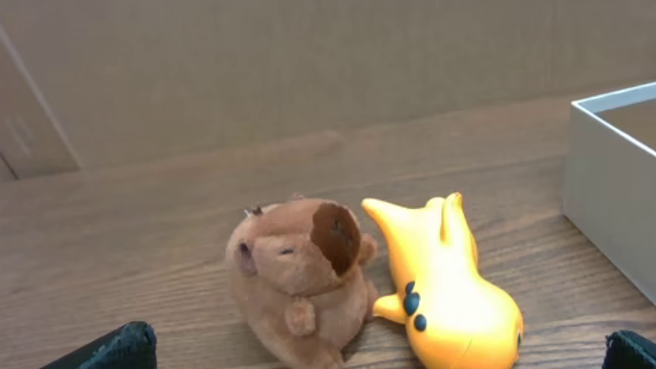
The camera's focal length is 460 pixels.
Q1. Were the photo printed and hung upside down on a wall, which of the yellow toy or the brown plush animal would be seen nearer the ceiling?
A1. The yellow toy

Q2. Would shifting the gripper to the right, as the camera sees it, shrink its sideways misalignment with the brown plush animal?
A2. No

Q3. Which is horizontally closer to the image's right edge, the yellow toy or the brown plush animal?
A3. The yellow toy

